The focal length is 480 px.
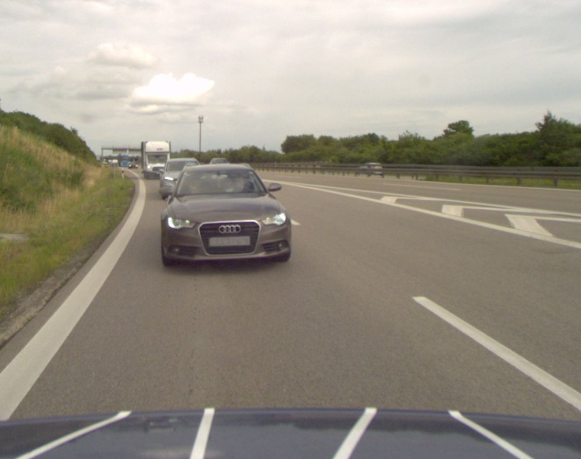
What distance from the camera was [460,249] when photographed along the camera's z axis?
8996mm

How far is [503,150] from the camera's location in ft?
169

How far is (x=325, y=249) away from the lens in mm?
8854

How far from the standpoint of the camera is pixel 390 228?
1136 centimetres

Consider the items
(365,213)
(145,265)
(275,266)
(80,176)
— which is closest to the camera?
(275,266)

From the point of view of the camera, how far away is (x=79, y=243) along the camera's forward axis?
9.18 m

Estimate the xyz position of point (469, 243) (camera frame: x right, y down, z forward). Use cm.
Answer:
(314, 19, 958)

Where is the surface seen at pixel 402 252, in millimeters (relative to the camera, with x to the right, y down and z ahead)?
(1784, 337, 8669)

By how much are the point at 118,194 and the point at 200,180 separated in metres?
14.9

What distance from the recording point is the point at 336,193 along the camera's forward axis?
21.1 metres

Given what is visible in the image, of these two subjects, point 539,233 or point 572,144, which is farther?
point 572,144

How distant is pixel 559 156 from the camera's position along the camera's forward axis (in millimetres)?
45470

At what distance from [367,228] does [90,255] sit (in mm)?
6081

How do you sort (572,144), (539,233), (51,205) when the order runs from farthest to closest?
(572,144)
(51,205)
(539,233)

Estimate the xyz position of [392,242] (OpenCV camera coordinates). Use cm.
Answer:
(181, 20, 964)

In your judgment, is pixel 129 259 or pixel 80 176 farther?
pixel 80 176

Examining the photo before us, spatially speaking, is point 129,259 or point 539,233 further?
point 539,233

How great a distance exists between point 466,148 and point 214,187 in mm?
52452

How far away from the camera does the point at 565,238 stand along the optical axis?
992 centimetres

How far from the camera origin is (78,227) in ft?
36.9

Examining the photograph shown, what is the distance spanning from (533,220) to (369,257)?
6.10 m

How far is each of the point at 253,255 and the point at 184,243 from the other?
927 millimetres

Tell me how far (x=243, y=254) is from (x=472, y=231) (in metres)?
6.25
